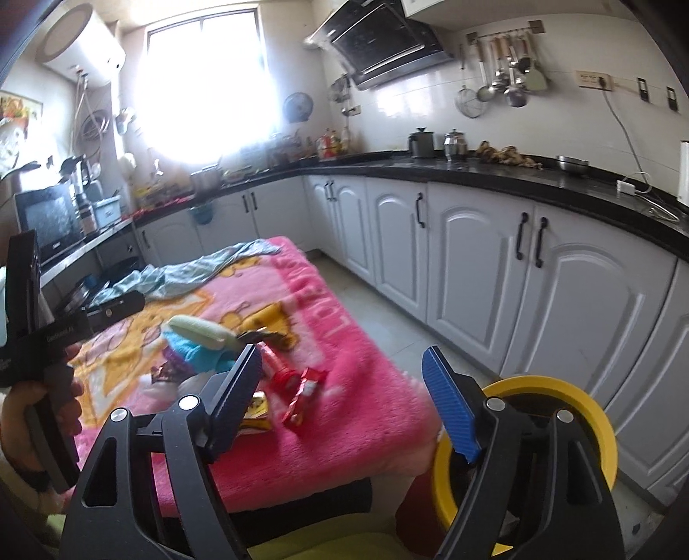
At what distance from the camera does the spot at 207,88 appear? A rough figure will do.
1.61m
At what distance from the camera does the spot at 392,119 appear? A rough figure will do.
1.54m
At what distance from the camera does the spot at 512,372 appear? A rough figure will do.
0.70m
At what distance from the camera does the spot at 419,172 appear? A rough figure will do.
0.80m
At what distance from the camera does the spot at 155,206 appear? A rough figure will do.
1.54m
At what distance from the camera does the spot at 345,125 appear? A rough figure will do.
2.06m
